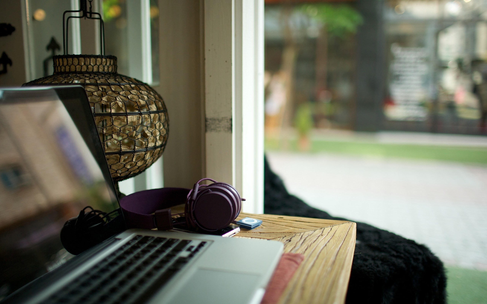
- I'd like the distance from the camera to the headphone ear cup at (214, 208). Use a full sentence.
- The range from the camera to the headphone ear cup at (214, 208) is 0.673 meters.
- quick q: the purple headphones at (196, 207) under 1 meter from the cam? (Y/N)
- Y
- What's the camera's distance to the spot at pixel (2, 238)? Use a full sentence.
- Looking through the camera, the spot at pixel (2, 238) is about 0.532 meters away.
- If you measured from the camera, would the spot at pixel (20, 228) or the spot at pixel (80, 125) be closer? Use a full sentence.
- Measured from the camera, the closer of the spot at pixel (20, 228) and the spot at pixel (80, 125) is the spot at pixel (20, 228).
